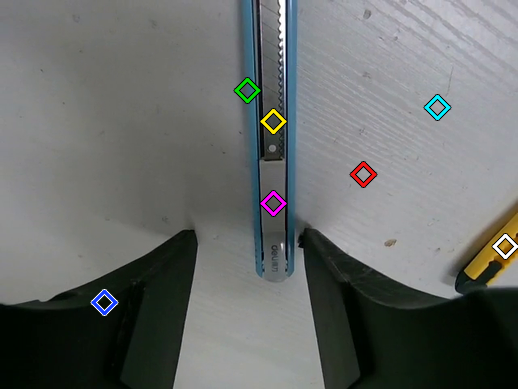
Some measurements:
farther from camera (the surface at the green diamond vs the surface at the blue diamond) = the surface at the green diamond
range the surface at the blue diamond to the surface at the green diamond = 3.3 inches
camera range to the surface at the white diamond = 5.7 inches
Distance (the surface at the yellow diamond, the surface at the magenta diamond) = 1.3 inches
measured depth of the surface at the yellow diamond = 4.6 inches
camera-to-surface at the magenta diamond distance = 5.2 inches
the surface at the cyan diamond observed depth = 4.7 inches
